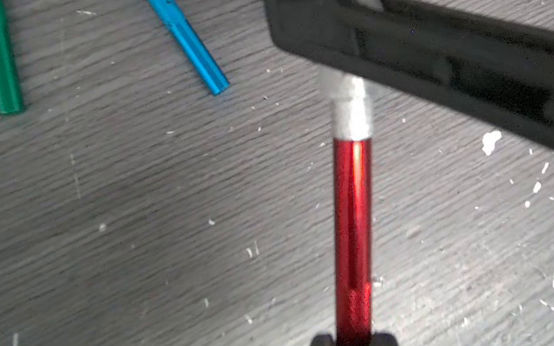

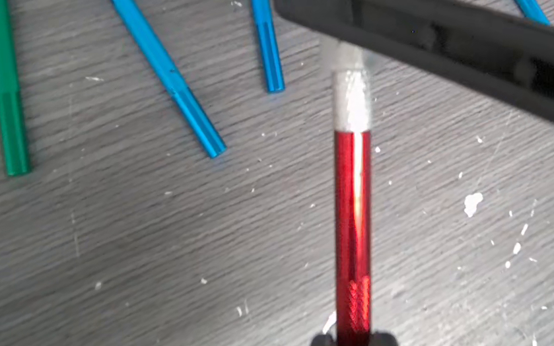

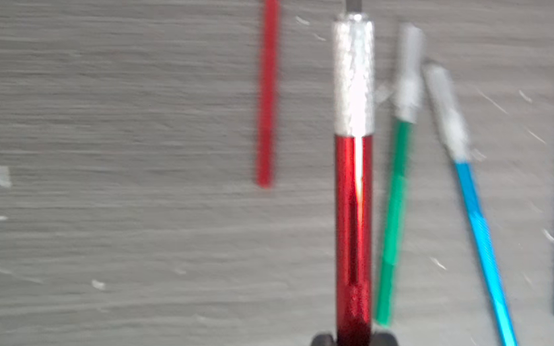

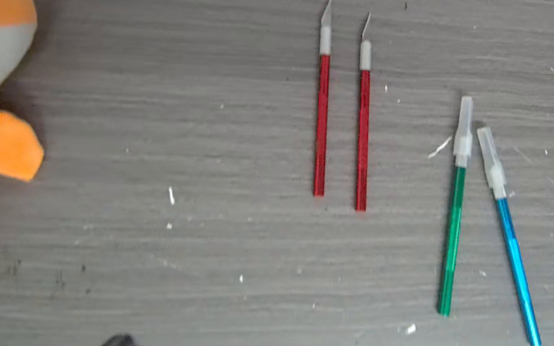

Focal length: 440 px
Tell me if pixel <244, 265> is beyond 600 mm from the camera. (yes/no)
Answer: no
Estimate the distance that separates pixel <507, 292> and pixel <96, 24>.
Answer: about 333 mm
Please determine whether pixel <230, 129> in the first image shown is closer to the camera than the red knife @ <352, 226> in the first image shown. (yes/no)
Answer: no
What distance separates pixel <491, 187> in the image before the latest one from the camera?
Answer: about 222 mm
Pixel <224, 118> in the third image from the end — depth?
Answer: about 181 mm
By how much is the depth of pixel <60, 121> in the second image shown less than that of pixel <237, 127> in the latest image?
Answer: 136 mm
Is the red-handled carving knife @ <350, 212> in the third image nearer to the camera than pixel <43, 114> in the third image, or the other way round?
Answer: the red-handled carving knife @ <350, 212> in the third image
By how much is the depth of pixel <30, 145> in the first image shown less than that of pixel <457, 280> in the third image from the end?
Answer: 25 mm
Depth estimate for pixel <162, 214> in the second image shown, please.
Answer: about 177 mm
